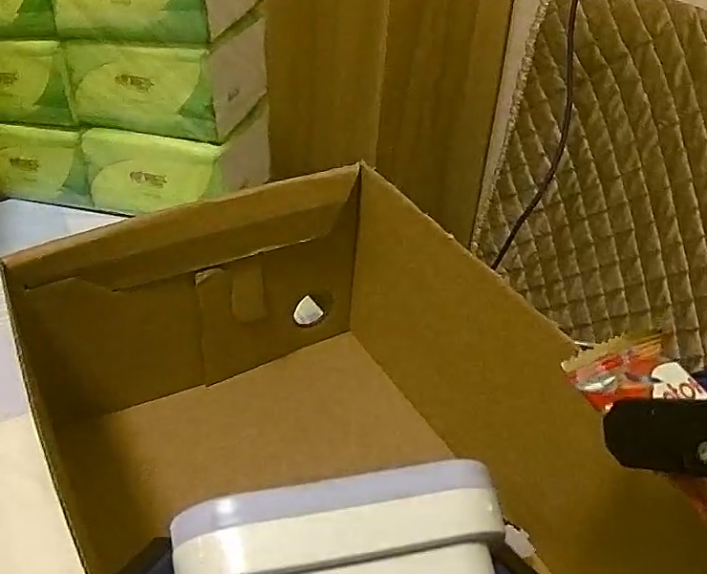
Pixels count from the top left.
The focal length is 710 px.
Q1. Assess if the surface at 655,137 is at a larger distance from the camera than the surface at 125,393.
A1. Yes.

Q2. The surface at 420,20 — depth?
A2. 30.9 in.

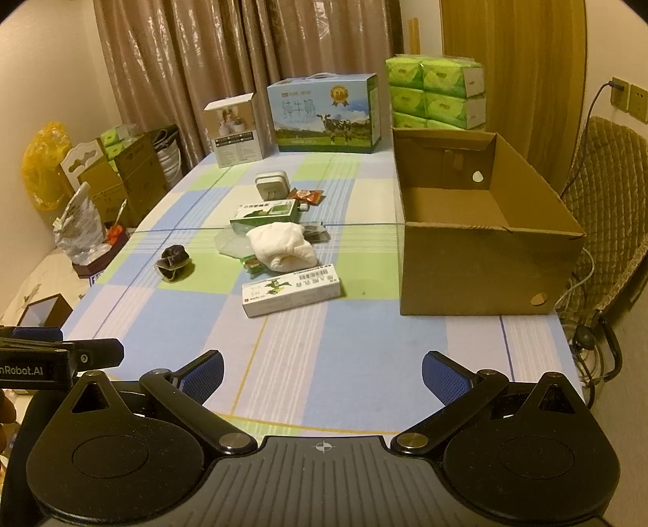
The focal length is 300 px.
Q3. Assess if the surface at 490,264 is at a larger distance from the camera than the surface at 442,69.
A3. No.

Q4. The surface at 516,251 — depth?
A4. 10.4 in.

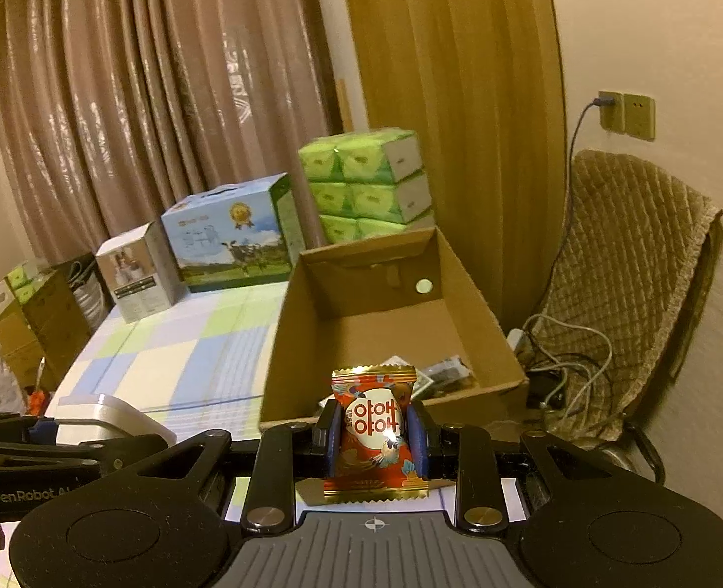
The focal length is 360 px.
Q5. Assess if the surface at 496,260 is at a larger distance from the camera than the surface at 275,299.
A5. Yes.

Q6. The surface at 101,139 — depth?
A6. 51.3 in.

